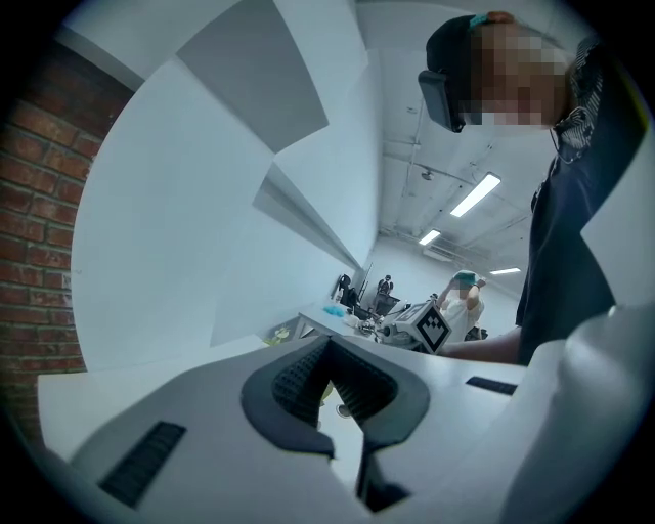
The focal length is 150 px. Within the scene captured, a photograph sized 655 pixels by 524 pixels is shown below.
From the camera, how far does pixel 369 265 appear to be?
4717mm

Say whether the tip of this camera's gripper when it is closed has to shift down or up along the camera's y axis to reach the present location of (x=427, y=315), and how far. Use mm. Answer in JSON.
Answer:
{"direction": "down", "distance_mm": 34}

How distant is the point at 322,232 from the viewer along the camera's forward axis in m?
1.501

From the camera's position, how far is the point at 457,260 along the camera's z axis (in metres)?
4.203

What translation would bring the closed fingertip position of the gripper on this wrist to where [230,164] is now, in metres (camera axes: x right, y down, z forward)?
(-0.267, -0.308, 0.225)

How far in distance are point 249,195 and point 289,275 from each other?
0.864m

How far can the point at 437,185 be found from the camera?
2.399 m

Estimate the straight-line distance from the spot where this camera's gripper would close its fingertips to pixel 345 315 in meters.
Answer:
1.554

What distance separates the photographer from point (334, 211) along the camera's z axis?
1.168 meters

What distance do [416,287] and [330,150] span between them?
15.661ft

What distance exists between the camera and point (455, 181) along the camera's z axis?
205.9cm

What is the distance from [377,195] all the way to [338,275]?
1.642m

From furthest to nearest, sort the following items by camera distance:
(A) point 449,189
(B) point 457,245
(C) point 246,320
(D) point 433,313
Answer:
(B) point 457,245
(A) point 449,189
(C) point 246,320
(D) point 433,313

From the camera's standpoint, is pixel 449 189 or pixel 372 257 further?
pixel 372 257

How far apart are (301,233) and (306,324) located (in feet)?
2.452

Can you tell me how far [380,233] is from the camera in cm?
502.7

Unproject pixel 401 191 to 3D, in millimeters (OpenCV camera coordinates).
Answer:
(1492, -1371, 2819)

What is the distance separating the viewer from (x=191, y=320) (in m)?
0.365

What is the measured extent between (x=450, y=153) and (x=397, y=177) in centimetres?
100.3

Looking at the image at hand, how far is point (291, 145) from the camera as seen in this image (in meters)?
0.527

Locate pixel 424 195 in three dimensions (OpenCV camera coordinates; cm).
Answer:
(204.6, -135.4, 285.3)

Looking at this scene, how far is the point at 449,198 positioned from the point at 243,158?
3543mm

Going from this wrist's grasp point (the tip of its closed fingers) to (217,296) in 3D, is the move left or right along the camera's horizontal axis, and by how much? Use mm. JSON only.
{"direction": "left", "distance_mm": 371}

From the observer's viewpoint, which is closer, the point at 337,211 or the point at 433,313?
the point at 433,313

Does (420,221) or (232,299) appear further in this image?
(420,221)

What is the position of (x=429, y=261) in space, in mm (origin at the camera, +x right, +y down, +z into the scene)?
(3352, 66, 4595)

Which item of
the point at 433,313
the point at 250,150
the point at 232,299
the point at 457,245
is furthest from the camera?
the point at 457,245
